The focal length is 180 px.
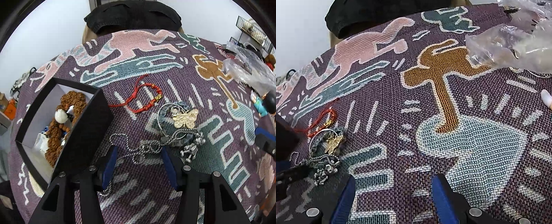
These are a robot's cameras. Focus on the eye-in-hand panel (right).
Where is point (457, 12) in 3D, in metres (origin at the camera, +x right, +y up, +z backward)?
(0.102, 0.223, -0.343)

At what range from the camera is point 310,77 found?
0.413 meters

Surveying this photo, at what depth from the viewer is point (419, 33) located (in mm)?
347

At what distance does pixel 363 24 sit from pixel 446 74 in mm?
436

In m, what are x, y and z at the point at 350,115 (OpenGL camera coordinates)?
(-0.093, -0.005, -0.248)

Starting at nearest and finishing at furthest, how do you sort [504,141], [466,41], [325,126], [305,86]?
[504,141] < [466,41] < [325,126] < [305,86]

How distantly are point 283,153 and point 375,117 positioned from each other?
0.179m

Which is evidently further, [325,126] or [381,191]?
[325,126]

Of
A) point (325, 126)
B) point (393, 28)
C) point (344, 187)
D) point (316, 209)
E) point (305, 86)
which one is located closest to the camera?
point (316, 209)

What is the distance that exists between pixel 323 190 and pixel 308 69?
36.7 cm

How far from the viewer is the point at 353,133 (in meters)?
0.221

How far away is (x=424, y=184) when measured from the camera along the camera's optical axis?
0.492 ft

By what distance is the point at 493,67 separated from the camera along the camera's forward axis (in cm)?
22.1

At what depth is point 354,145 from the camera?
20.8 centimetres

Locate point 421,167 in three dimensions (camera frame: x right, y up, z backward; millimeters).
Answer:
(8, -52, -163)

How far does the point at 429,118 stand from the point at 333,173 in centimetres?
13.1

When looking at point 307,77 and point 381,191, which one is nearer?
point 381,191

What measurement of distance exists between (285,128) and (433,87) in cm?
23.9

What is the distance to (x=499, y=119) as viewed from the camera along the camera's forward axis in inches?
6.65

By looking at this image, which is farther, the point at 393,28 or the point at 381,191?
the point at 393,28

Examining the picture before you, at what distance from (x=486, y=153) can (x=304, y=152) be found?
9.88 inches

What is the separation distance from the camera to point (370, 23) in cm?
53.4

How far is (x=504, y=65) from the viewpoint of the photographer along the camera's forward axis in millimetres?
183
